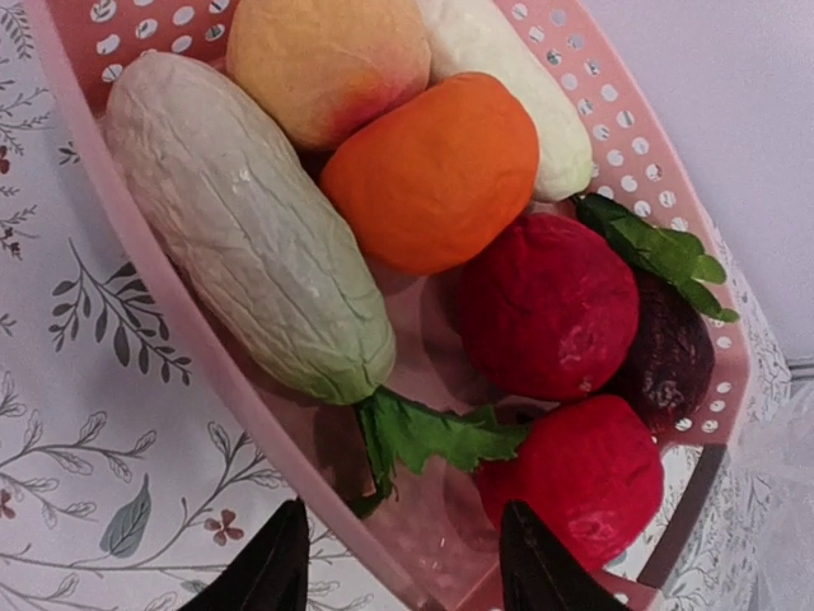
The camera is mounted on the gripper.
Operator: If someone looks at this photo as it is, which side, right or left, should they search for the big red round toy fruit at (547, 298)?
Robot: Right
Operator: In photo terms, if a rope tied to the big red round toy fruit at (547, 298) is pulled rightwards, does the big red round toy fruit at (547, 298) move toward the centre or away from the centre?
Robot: Away from the centre
